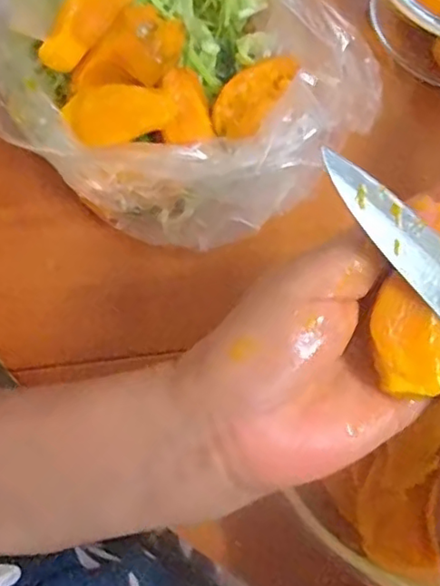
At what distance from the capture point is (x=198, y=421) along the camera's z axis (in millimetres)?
216

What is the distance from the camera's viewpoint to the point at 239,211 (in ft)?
1.152

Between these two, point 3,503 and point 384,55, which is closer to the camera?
point 3,503

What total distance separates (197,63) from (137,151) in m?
0.092

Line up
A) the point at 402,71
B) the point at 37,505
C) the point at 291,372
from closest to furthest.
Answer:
the point at 291,372
the point at 37,505
the point at 402,71

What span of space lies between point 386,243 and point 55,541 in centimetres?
18.2

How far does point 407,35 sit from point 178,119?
0.175 m

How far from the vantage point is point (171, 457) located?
22.1 cm

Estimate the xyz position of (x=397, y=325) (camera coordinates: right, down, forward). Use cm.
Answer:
(6.3, 1.1, 21.5)

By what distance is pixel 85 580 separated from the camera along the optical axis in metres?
0.265

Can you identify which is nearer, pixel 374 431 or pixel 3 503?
pixel 374 431

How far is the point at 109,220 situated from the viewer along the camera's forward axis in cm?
35.5

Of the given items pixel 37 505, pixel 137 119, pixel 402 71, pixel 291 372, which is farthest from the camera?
pixel 402 71

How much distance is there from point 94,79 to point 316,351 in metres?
0.239

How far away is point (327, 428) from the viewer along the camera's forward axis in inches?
8.52

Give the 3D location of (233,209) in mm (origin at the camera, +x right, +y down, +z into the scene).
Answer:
(8, -49, 350)

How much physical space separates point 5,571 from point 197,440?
101 mm

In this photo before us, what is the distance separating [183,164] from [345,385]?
171mm

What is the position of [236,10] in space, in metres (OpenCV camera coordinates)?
(0.011, -0.199, 0.412)

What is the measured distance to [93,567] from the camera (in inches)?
10.94

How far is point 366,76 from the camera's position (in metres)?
0.361

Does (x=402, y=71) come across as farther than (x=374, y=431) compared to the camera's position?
Yes

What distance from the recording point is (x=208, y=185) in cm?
34.6
